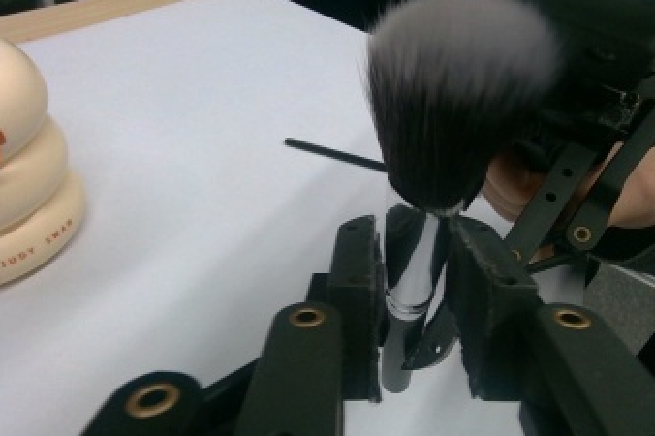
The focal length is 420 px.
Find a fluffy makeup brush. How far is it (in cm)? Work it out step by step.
Location: (462, 47)
Edge pixels: (373, 33), (514, 136)
Size in pixels = sqrt((514 - 373)^2 + (136 - 33)^2) = 175 px
True size ≈ 3.1 cm
Depth = focal length * true size / size in pixels = 420 * 3.1 / 175 = 7.4 cm
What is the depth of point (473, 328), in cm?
8.4
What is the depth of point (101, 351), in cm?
20.1
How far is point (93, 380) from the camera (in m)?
0.192
